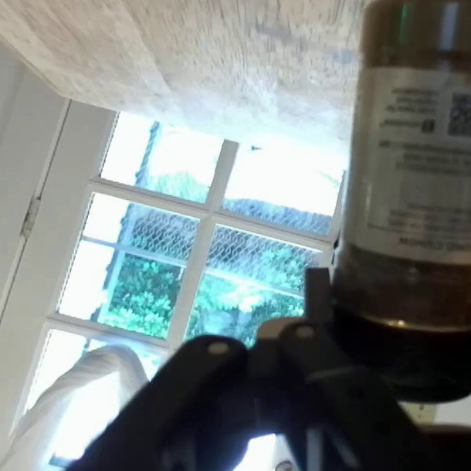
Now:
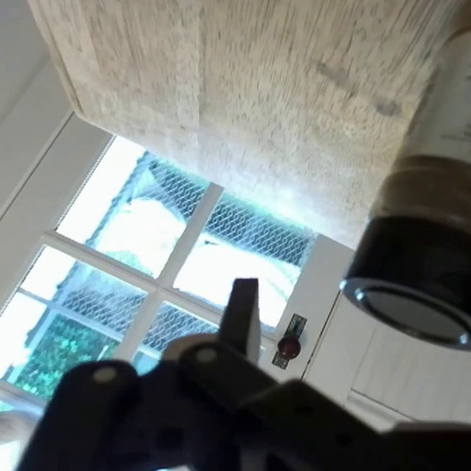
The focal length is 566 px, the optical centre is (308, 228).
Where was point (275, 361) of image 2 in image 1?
[334, 261]
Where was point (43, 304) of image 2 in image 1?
[110, 247]
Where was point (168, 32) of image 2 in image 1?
[99, 16]
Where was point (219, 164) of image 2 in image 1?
[206, 121]
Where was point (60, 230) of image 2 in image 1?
[104, 175]
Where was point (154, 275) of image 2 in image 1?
[202, 200]
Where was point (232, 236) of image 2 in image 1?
hidden
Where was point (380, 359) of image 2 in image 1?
hidden
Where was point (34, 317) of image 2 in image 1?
[105, 260]
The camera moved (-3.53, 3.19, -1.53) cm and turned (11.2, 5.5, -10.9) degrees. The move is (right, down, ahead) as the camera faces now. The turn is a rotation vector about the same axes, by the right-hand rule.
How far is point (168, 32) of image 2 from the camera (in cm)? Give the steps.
Same point in image 1: (99, 16)
Lens distortion: small
With the camera's turn undone = (99, 16) rotated by (-11.2, -5.5, 10.9) degrees = (83, 90)
Disparity in x = 83 - 168 = -85 px
Pixels from centre = 83 - 308 = -225 px
Depth = (focal length · move right - pixels from centre · move ahead) / disparity = (566 · (-3.53) - (-225) · (-1.53)) / (-85) = (-1997.98 - 344.25) / (-85) = -2342.23 / (-85) = 27.6 cm
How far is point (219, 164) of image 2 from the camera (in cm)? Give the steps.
Same point in image 1: (206, 121)
Lens distortion: small
With the camera's turn undone = (206, 121) rotated by (-11.2, -5.5, 10.9) degrees = (163, 209)
Disparity in x = 163 - 219 = -56 px
Pixels from centre = 163 - 308 = -145 px
Depth = (focal length · move right - pixels from centre · move ahead) / disparity = (566 · (-3.53) - (-145) · (-1.53)) / (-56) = (-1997.98 - 221.85) / (-56) = -2219.83 / (-56) = 39.6 cm
